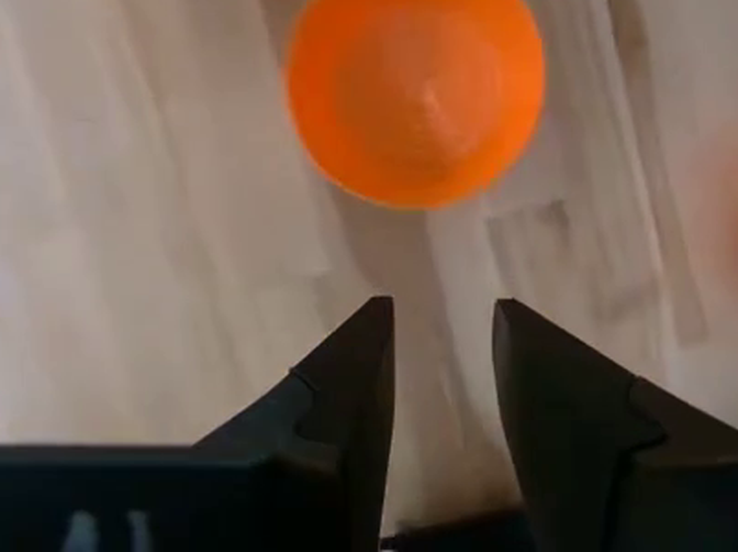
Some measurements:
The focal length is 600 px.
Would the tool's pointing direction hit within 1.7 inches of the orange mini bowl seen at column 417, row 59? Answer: yes
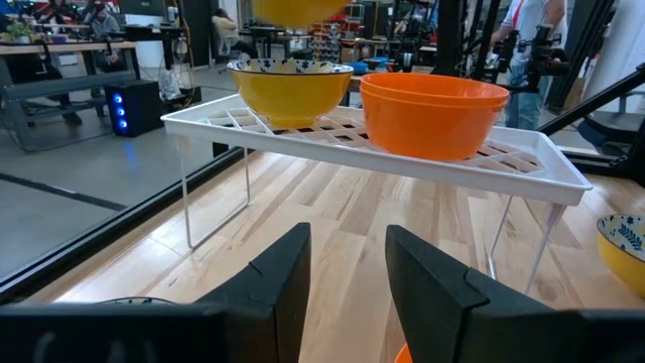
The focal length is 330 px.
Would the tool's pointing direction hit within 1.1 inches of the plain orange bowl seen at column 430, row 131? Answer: no
